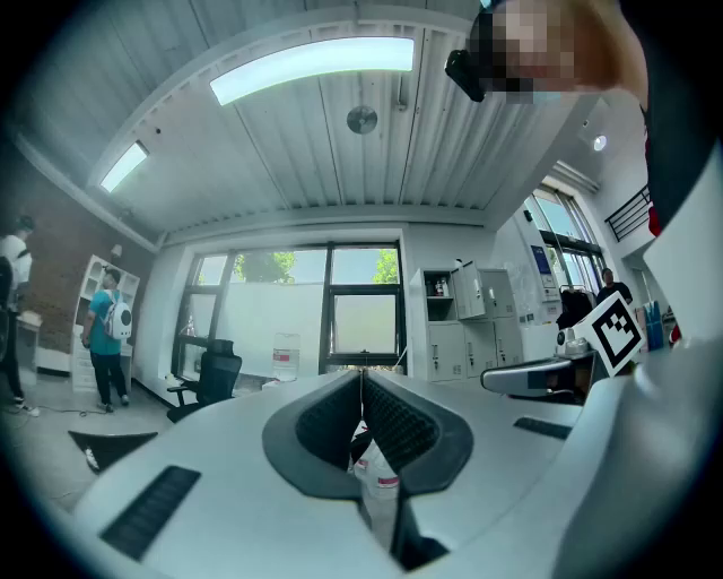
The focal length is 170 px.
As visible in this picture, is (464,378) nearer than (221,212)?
Yes

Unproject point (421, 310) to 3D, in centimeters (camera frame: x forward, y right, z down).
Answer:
(146.7, 53.1, 19.7)

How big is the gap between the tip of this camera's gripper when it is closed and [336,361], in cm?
217.2

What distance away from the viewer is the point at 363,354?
2.161 metres

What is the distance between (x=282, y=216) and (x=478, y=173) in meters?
2.748

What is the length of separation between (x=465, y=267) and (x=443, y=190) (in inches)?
52.39

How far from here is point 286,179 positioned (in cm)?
184.9

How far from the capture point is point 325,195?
2.147m

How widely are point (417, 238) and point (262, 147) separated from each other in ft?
7.292

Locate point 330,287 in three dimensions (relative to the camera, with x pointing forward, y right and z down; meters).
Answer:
(2.387, -0.444, -0.006)

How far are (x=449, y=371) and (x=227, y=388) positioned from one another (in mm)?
2238

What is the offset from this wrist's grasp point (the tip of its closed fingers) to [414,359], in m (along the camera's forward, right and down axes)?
(1.550, 0.529, 0.679)

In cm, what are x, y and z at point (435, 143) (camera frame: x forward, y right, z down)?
(141.3, 77.7, -153.8)

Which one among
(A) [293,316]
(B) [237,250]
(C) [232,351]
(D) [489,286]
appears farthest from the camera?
(B) [237,250]

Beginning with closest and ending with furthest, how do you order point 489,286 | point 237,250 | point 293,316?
point 489,286, point 293,316, point 237,250

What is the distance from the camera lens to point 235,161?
147.6 centimetres

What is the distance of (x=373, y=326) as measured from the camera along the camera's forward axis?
7.547 feet

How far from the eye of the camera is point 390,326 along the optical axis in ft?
7.510

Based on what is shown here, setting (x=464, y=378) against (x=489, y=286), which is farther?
(x=489, y=286)

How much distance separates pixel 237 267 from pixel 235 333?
116.6cm

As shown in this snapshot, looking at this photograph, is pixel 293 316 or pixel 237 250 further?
pixel 237 250

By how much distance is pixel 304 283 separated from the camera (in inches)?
98.69

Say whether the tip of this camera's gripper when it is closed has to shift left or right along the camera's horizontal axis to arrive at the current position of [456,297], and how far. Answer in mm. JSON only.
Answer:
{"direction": "right", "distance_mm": 855}

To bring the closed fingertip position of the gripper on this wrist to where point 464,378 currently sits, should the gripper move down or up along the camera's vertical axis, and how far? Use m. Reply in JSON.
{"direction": "down", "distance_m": 0.701}

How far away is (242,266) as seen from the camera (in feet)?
8.819

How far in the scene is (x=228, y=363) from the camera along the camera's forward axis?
156.1 centimetres

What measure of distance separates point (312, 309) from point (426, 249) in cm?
179.8
